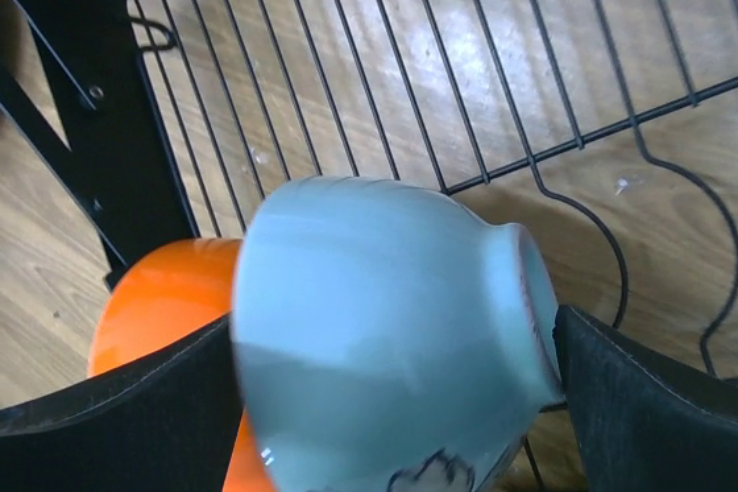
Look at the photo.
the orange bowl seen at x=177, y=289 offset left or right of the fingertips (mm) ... 75 to the left
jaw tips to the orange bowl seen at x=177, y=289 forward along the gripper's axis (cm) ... 1.9
